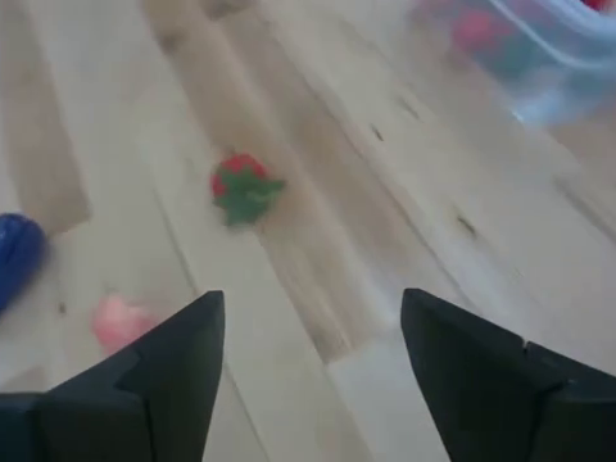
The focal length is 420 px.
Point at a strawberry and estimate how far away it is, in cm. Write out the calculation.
Location: (245, 191)
Edges: (216, 169), (264, 211)
Size in the image = √((264 − 216)² + (211 − 169)²) = 64 px
Physical size ≈ 3.6 cm
Depth = focal length × physical size ÷ size in the image = 420 × 3.6 ÷ 64 = 23.6 cm
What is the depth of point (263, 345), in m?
0.22
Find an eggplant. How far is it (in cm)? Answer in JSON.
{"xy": [7, 256], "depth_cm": 23.7}
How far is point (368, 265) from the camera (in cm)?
22.8
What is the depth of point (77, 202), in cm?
27.6
